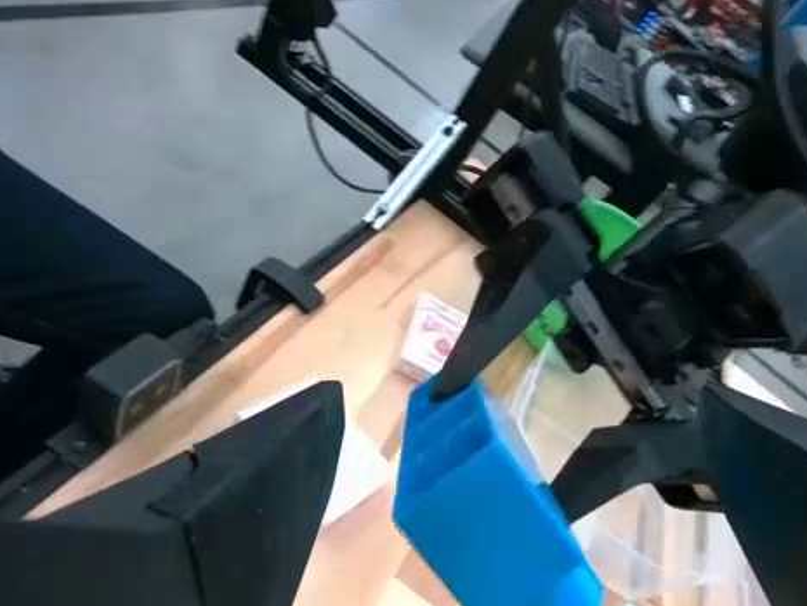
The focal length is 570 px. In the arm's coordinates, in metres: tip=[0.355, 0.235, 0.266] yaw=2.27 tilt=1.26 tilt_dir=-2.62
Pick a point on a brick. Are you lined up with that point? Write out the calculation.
Brick: pixel (479, 500)
Spot straight below the gripper: (427, 502)
Error right in the image ≈ 0.011 m
Error up in the image ≈ 0.001 m
Image right, in the arm's axes = (cos(yaw), sin(yaw)) = (cos(2.27), sin(2.27)) = (-0.644, 0.765)
Image up, in the arm's axes = (-sin(yaw), cos(yaw)) = (-0.765, -0.644)
Move = error right * image right + error up * image up = 0.011 * (-0.644, 0.765) + 0.001 * (-0.765, -0.644) = (-0.008, 0.008) m
New position = tip + move = (0.355, 0.235) + (-0.008, 0.008) = (0.347, 0.243) m
Length of the move = sqrt((-0.008)^2 + 0.008^2) = 0.011 m
Lined up (within 0.02 m)? 0.011 < 0.02, so yes
